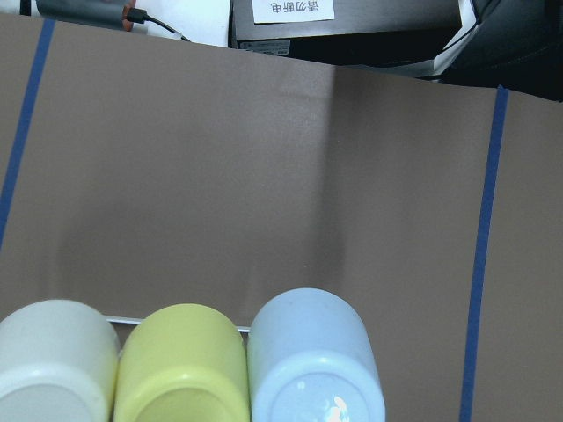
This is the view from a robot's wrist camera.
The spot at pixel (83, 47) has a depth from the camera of 351 mm.
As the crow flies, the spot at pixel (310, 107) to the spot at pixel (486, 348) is 252 mm.
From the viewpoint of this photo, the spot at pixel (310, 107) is 355 mm away.
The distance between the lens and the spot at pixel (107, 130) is 344 mm.
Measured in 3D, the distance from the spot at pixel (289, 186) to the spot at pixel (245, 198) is 39 mm.
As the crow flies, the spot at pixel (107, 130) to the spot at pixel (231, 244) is 143 mm.
